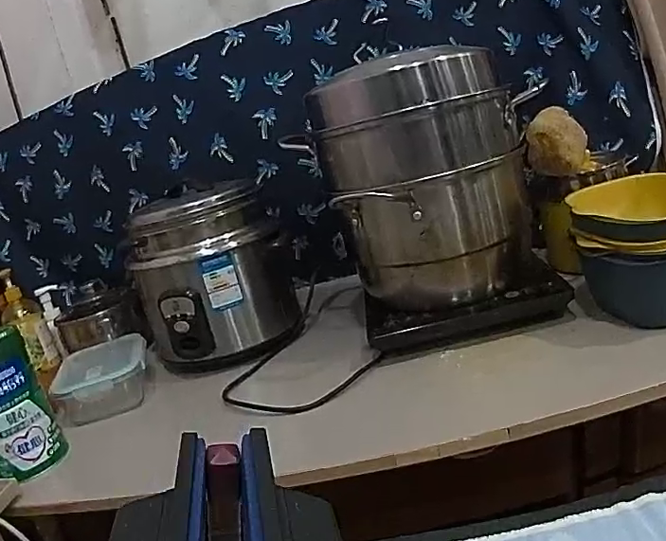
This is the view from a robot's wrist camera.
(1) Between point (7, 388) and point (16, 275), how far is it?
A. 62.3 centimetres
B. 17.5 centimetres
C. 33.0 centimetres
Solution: A.
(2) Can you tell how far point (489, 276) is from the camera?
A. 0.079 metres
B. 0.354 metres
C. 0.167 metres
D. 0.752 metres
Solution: D.
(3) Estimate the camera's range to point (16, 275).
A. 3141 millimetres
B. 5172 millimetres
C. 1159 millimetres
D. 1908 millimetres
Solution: C.
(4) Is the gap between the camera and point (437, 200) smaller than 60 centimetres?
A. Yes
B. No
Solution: B.
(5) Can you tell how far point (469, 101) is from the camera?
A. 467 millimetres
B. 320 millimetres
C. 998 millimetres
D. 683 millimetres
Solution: D.
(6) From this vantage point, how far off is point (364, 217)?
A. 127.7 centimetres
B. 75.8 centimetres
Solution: B.
